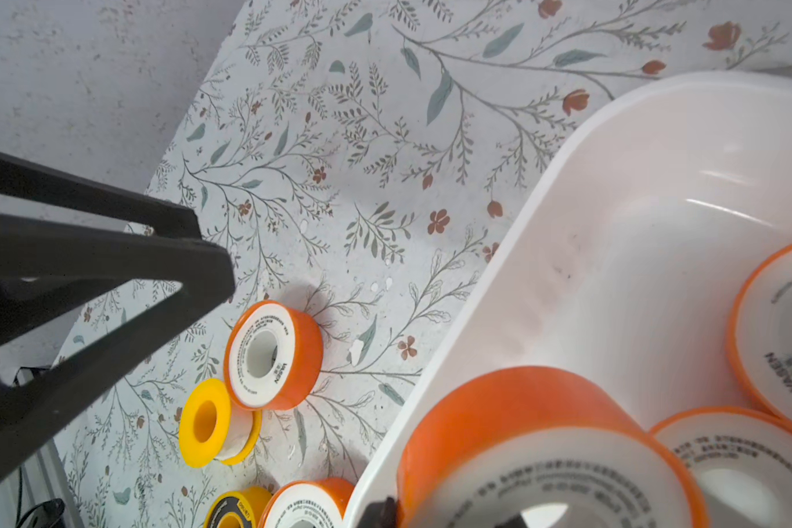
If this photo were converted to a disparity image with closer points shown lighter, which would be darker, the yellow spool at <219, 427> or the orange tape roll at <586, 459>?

The yellow spool

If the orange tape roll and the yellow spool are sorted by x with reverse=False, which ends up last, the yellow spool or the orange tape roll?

The orange tape roll

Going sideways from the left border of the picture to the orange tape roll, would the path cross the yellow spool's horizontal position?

Yes

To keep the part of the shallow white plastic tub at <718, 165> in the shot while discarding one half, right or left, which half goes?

Left

